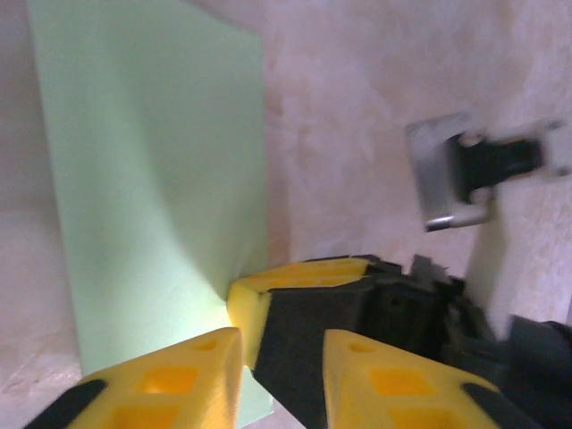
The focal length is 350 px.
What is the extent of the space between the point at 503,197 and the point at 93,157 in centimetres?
14.1

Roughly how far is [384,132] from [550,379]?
0.476 ft

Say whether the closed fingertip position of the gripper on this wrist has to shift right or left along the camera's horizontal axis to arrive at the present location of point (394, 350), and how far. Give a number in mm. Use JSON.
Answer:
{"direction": "right", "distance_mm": 24}

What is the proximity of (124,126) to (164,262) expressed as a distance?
5.6 cm

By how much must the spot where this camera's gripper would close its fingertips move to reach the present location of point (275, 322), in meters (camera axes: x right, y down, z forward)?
(-0.002, 0.005, 0.038)

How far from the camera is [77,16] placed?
11.6 cm

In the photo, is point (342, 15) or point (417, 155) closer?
point (417, 155)

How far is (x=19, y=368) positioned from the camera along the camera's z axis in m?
0.12

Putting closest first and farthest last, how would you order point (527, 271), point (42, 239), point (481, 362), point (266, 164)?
point (481, 362) → point (42, 239) → point (266, 164) → point (527, 271)

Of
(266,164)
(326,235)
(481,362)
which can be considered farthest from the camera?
(326,235)

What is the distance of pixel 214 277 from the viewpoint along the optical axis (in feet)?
0.53

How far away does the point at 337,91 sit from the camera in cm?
18.5

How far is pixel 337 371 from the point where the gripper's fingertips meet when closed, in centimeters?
2.1

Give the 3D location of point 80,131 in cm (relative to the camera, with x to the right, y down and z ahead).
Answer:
(-7.0, -3.0, 12.2)

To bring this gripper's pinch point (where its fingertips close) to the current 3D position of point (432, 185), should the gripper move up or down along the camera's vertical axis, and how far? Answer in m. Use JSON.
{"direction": "up", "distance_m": 0.046}

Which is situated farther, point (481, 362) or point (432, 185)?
point (432, 185)

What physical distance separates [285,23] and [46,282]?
0.15 meters

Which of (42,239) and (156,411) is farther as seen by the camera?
(42,239)

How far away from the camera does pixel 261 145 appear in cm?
16.5

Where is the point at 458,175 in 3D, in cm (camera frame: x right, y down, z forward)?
(6.0, -1.4, 11.8)

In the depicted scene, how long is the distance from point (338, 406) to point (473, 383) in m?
0.03

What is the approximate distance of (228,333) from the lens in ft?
0.28

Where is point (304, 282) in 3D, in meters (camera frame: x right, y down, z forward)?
(0.010, 0.026, 0.142)

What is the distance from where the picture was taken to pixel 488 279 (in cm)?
11.9

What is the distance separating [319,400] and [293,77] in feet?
0.46

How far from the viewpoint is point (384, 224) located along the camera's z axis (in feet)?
0.74

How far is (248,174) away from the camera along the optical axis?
6.44 inches
